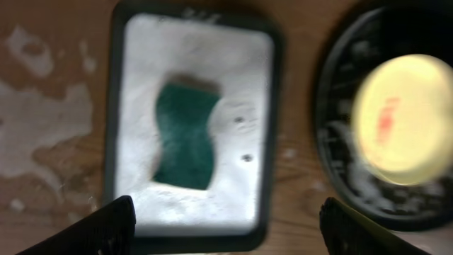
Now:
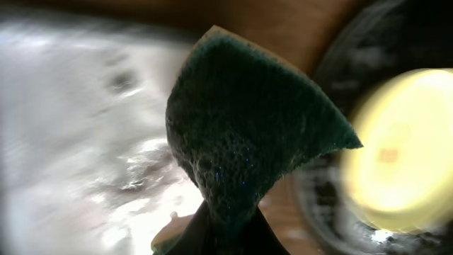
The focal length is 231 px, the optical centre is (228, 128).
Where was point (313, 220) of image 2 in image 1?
[331, 172]
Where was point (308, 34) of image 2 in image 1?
[318, 32]
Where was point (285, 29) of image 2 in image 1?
[302, 29]
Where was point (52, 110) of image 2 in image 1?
[156, 73]
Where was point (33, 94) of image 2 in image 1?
[146, 62]
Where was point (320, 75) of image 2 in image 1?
[328, 59]
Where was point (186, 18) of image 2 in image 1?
[240, 19]
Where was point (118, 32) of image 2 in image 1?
[200, 26]
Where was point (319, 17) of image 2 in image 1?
[324, 21]
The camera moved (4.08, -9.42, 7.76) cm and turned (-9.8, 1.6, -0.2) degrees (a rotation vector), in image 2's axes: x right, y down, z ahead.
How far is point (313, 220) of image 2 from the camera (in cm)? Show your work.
Same point in image 1: (331, 172)
Lens distortion: small
With the camera's turn undone = (331, 172) rotated by (9.8, -1.6, 0.2) degrees = (322, 132)
Parallax in y = 132 - 220 = -88 px
Pixels from centre = 132 - 128 = 4 px
Depth = (focal length * move down - pixels from centre * move ahead) / parallax = (231 * (-9.42) - 4 * 7.76) / (-88) = (-2176.02 - 31.04) / (-88) = -2207.06 / (-88) = 25.1 cm
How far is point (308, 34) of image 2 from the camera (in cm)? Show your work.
Same point in image 1: (318, 32)
Lens distortion: small
With the camera's turn undone = (318, 32) rotated by (9.8, -1.6, 0.2) degrees = (319, -17)
Parallax in y = -17 - 34 = -51 px
Pixels from centre = -17 - 128 = -145 px
Depth = (focal length * move down - pixels from centre * move ahead) / parallax = (231 * (-9.42) - (-145) * 7.76) / (-51) = (-2176.02 - (-1125.2)) / (-51) = -1050.82 / (-51) = 20.6 cm
